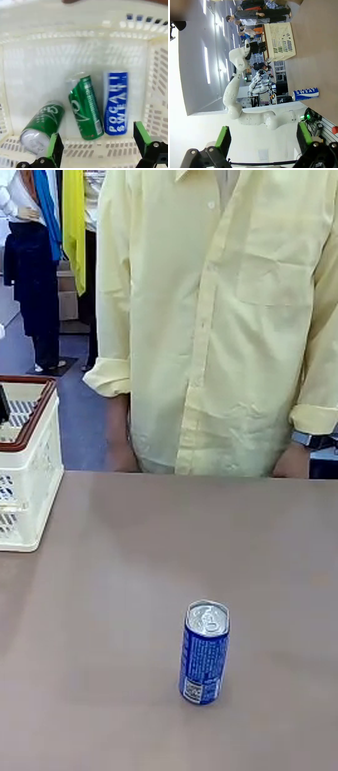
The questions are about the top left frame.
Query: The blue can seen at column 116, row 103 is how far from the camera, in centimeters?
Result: 22.1 centimeters
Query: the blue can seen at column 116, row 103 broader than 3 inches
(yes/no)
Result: No
